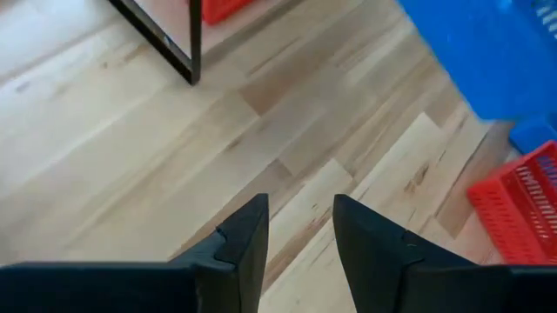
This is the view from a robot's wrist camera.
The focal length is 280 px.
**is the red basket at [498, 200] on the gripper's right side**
Yes

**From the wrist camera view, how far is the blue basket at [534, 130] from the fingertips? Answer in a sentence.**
Measured from the fingertips, the blue basket at [534, 130] is 41.1 cm away.

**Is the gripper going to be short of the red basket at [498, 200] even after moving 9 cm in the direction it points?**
Yes

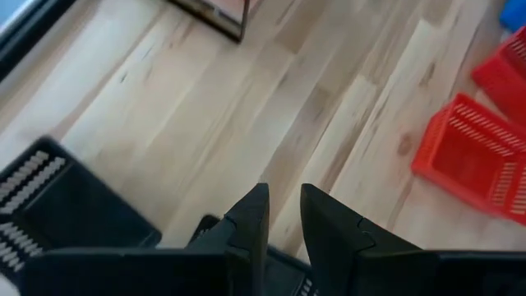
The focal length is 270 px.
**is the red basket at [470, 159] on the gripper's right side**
Yes

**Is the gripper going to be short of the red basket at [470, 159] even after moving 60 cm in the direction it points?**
No

